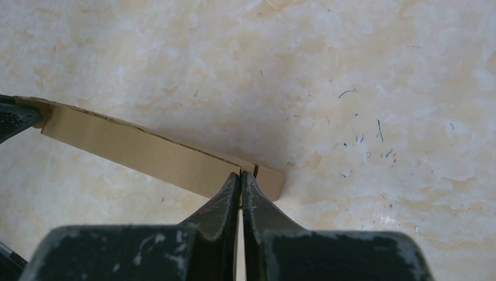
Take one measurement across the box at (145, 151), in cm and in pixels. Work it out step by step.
Actual size ≈ 3.2 cm
Endpoints: (139, 171), (152, 130)
Size in pixels = √((152 - 139)² + (171 - 130)²) = 43 px
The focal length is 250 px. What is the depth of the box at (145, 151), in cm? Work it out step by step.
Depth = focal length × actual size / size in pixels = 250 × 3.2 / 43 = 18.6 cm
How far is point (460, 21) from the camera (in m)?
0.265
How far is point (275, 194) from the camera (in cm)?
27.5
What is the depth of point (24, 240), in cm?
37.5
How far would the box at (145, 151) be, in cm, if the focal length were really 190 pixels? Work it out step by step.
Depth = focal length × actual size / size in pixels = 190 × 3.2 / 43 = 14.1 cm
